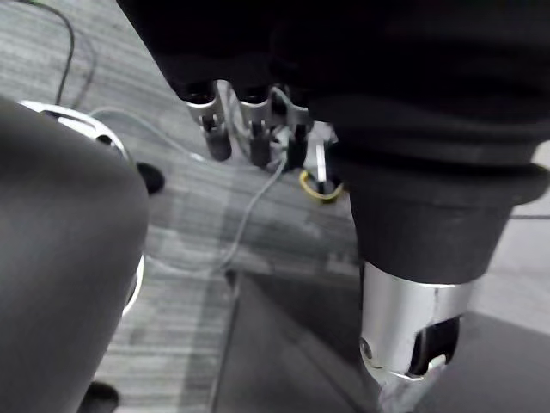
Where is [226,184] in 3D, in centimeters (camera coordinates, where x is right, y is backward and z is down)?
(-13.9, -64.8, -7.5)

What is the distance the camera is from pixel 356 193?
0.080 metres

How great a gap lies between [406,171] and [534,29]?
3.5 cm

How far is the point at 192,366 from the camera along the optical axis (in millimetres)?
607

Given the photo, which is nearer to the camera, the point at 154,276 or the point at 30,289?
the point at 30,289

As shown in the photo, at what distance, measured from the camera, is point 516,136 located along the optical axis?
55mm

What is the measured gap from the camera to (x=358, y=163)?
0.073 m

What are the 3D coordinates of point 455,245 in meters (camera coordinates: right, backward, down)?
(0.049, -0.073, 0.009)

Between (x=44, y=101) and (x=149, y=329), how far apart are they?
51.8cm

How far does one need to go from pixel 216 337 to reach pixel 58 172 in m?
0.592

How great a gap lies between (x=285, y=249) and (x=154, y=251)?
319mm

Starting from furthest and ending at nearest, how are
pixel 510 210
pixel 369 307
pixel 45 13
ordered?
pixel 45 13 → pixel 369 307 → pixel 510 210

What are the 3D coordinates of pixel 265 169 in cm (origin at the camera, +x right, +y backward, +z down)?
(-4.6, -68.9, -11.8)

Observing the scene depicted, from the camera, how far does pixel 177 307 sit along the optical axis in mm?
596

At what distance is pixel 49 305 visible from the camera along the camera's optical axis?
0.118m

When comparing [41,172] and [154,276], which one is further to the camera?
[154,276]

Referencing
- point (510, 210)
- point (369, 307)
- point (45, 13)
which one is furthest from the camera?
point (45, 13)

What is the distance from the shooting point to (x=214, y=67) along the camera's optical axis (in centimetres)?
8.7

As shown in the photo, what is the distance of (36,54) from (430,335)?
2.618ft

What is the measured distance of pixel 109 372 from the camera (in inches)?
21.24

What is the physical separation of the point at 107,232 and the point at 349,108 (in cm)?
14.7

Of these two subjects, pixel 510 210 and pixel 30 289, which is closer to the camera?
pixel 510 210

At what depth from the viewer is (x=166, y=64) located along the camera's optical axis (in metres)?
0.090
